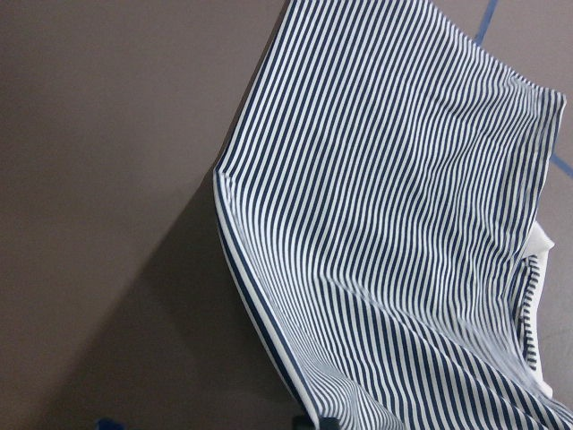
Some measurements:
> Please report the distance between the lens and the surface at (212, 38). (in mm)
313 mm
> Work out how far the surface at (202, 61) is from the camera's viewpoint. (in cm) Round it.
31 cm
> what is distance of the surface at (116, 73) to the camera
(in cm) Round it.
29 cm
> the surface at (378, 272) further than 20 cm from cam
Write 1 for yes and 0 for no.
1
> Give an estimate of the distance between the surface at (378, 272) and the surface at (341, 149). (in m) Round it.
0.11 m
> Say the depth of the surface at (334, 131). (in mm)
350 mm
